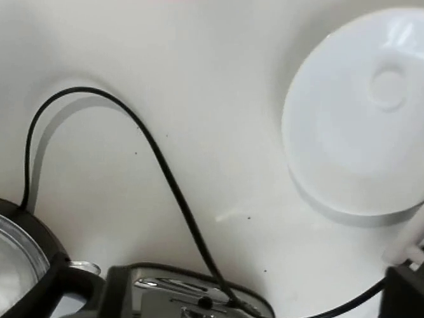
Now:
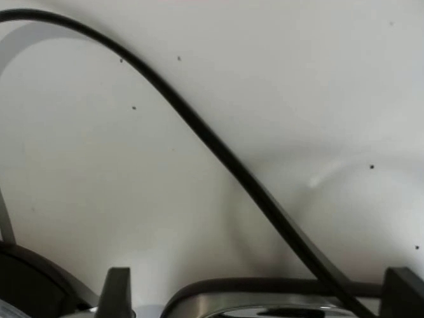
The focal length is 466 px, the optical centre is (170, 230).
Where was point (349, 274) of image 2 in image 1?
[227, 279]
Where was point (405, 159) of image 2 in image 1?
[264, 217]
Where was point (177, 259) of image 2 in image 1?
[131, 247]
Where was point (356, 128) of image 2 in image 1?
[244, 195]
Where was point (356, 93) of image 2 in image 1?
[247, 177]
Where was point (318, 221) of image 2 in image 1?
[216, 241]
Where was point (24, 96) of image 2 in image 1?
[78, 130]
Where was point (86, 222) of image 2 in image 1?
[84, 211]
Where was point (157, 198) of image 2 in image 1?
[132, 207]
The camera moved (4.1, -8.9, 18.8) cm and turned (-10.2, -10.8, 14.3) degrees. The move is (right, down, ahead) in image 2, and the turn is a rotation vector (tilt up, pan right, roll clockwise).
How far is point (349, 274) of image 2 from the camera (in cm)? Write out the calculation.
In image 1: (227, 279)
Lens distortion: small
Corrected for the turn = (227, 279) rotated by (10.2, 10.8, -14.3) degrees = (319, 169)
Disparity in y = 169 - 274 = -105 px
Pixels from centre = 169 - 230 = -61 px
Depth = (focal length * move down - pixels from centre * move ahead) / disparity = (466 * (-8.9) - (-61) * 18.8) / (-105) = (-4147.4 - (-1146.8)) / (-105) = -3000.6 / (-105) = 28.6 cm
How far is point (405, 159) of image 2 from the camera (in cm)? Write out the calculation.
In image 1: (264, 217)
Lens distortion: small
Corrected for the turn = (264, 217) rotated by (10.2, 10.8, -14.3) degrees = (346, 93)
Disparity in y = 93 - 159 = -66 px
Pixels from centre = 93 - 230 = -137 px
Depth = (focal length * move down - pixels from centre * move ahead) / disparity = (466 * (-8.9) - (-137) * 18.8) / (-66) = (-4147.4 - (-2575.6)) / (-66) = -1571.8 / (-66) = 23.8 cm
